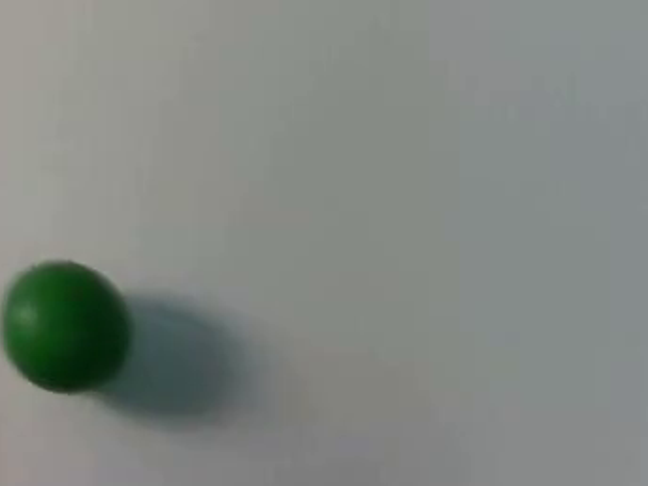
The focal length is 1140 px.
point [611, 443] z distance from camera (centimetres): 39
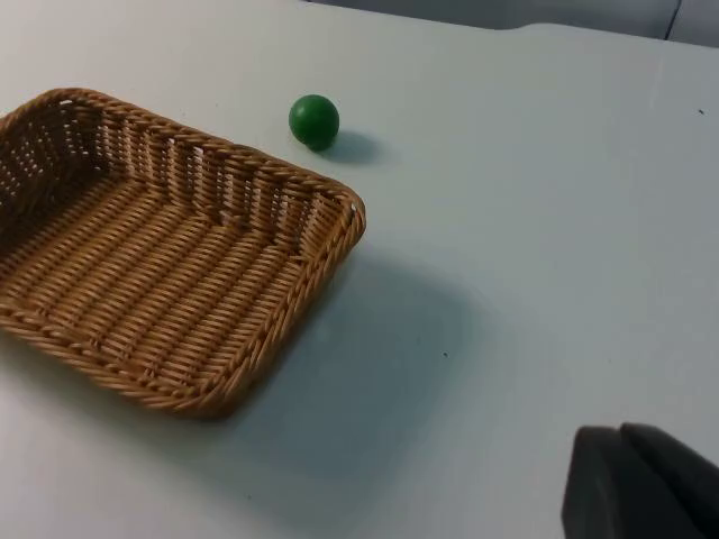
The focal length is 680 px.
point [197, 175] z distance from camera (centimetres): 52
